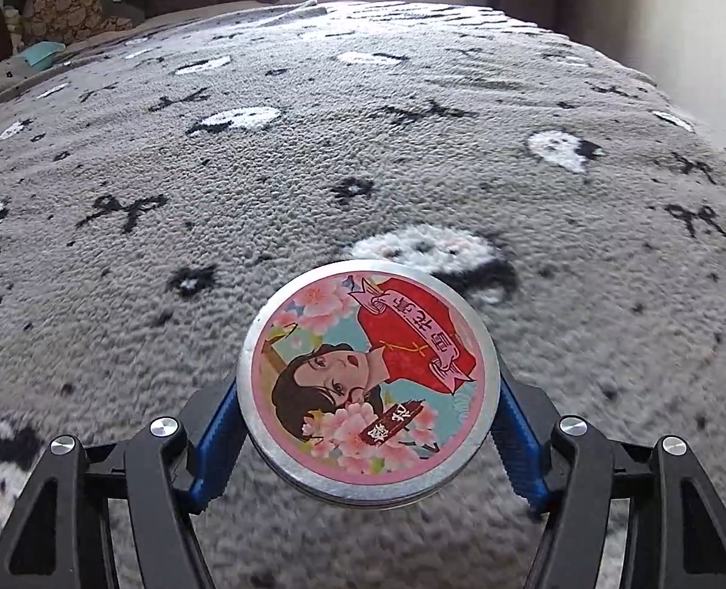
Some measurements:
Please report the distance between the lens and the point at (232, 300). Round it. 18 cm
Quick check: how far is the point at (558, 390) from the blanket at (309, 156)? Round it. 23 cm
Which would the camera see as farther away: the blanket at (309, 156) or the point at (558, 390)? The blanket at (309, 156)
